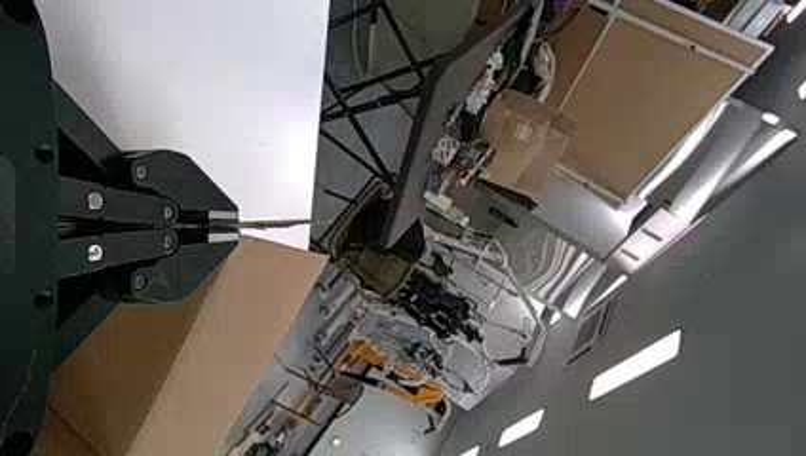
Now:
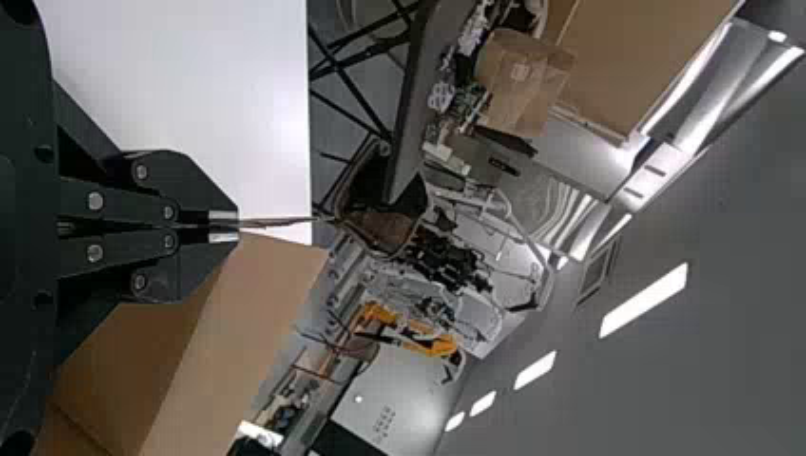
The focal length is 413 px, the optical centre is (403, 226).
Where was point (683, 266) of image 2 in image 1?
[676, 334]
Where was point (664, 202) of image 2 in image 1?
[659, 266]
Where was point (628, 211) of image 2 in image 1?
[623, 272]
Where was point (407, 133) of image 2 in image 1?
[411, 178]
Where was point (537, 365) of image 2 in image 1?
[523, 423]
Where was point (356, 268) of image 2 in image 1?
[347, 306]
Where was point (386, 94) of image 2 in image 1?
[393, 141]
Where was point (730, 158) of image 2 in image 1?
[725, 229]
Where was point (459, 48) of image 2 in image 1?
[466, 106]
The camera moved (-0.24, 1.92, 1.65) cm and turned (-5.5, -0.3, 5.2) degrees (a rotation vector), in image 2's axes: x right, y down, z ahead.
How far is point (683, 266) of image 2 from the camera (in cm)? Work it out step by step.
In image 1: (676, 334)
Lens distortion: small
With the camera's turn undone = (676, 334) rotated by (5.5, 0.3, -5.2) degrees = (681, 268)
Parallax in x = 681 - 683 = -2 px, too small to triangulate
Depth by eye ≈ 338.2 cm
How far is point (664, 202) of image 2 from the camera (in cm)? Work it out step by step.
In image 1: (659, 266)
Lens distortion: small
With the camera's turn undone = (659, 266) rotated by (5.5, 0.3, -5.2) degrees = (662, 203)
Parallax in x = 662 - 664 = -2 px, too small to triangulate
Depth by eye ≈ 440.3 cm
